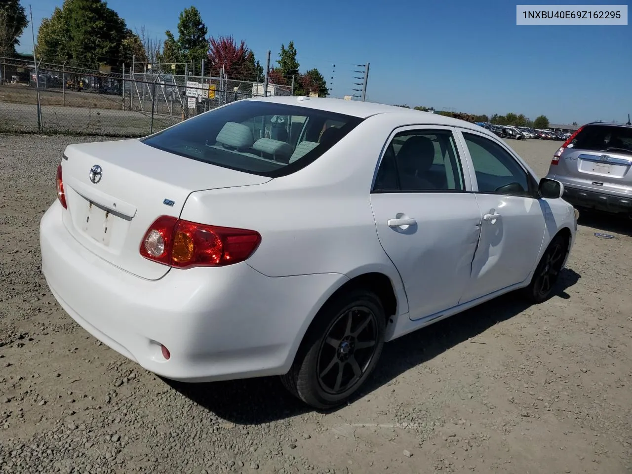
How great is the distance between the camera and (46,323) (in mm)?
3447

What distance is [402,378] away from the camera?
3.41 meters

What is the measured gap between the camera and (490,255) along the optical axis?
148 inches

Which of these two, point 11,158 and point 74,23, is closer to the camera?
point 11,158

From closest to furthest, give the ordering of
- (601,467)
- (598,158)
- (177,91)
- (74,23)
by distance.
1. (601,467)
2. (598,158)
3. (177,91)
4. (74,23)

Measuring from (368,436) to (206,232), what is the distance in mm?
1447

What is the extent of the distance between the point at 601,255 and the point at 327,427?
5.97 meters

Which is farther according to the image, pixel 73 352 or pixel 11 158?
pixel 11 158

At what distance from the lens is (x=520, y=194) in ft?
13.5

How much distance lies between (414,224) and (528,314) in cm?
238

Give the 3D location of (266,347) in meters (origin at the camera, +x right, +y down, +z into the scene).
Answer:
(-0.23, 0.52, 2.43)

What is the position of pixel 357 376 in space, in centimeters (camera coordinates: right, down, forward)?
(25, 82, 307)

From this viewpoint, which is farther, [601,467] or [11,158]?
[11,158]

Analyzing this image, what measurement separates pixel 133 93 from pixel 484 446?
1028 inches

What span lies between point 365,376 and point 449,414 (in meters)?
0.54

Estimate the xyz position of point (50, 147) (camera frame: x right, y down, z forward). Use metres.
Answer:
(-5.60, -1.88, 11.02)

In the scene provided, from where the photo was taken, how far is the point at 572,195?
8.55 metres

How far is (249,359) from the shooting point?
241 cm

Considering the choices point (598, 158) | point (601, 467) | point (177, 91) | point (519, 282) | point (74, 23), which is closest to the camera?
point (601, 467)

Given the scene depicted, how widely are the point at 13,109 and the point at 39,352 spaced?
704 inches

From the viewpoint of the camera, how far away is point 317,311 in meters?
2.56

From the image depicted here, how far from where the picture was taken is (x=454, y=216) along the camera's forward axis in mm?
3312

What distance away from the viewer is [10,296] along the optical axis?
3727mm
